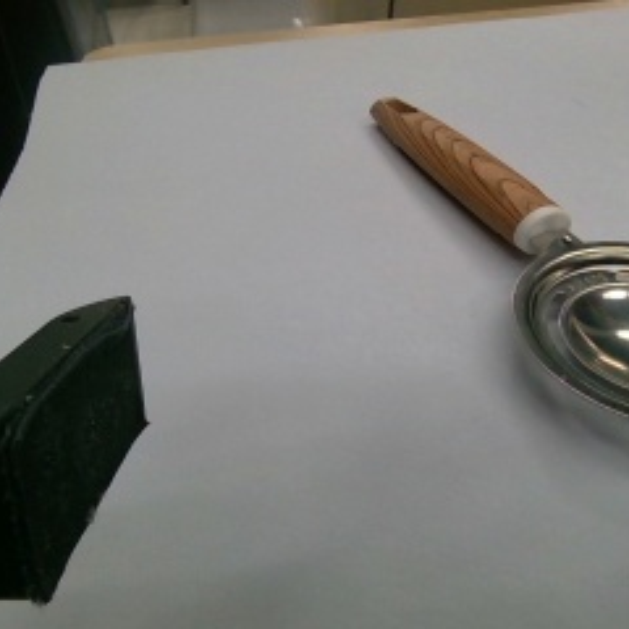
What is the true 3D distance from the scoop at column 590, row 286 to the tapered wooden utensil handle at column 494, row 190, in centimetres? About 5.1 centimetres apart.
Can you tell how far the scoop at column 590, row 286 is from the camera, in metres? Close to 0.165 metres.
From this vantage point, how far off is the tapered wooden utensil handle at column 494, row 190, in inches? It's about 7.7 inches away.
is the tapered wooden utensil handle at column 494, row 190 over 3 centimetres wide No.
